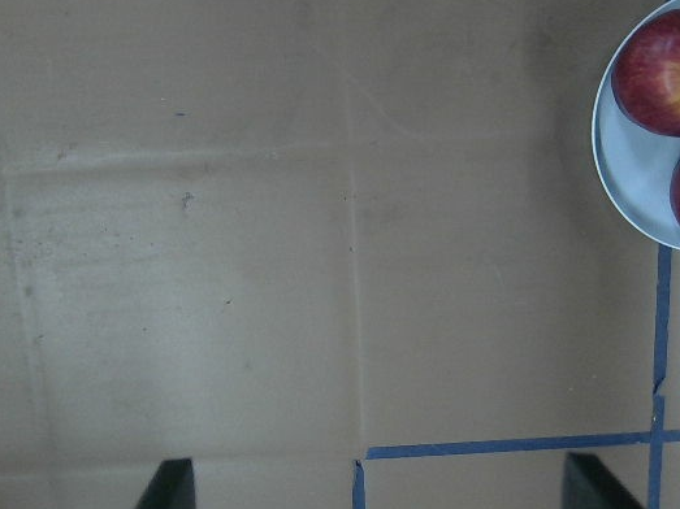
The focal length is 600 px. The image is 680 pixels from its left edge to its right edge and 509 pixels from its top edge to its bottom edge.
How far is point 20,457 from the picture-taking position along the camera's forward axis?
1.511 feet

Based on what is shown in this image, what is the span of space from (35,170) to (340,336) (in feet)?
0.821

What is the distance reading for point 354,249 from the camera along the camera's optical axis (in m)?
0.442

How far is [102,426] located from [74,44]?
281 mm

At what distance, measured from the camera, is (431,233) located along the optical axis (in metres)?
0.441

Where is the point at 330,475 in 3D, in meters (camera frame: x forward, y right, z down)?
(0.471, -0.007, 0.173)

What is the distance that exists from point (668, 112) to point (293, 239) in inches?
10.06

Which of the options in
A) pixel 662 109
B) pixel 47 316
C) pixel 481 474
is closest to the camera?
pixel 662 109

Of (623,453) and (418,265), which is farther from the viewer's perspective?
(623,453)

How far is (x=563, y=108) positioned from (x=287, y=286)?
9.22 inches

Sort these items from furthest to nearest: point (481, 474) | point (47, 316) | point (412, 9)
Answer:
point (481, 474), point (47, 316), point (412, 9)

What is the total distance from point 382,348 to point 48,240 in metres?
0.258

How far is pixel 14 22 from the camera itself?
0.410 m

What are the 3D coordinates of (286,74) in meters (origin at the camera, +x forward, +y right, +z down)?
(0.421, -0.037, -0.126)

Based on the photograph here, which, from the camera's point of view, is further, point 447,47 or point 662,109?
point 447,47

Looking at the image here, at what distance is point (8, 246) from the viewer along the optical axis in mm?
435

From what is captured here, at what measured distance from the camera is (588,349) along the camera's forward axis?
0.459m

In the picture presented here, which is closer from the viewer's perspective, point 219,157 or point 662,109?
point 662,109

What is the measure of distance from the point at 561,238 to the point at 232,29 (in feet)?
0.911

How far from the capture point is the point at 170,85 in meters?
0.420

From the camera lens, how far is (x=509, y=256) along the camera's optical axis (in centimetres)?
44.5

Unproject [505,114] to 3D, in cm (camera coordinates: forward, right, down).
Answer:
(42.9, 11.6, -9.9)

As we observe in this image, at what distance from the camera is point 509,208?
44.0 centimetres
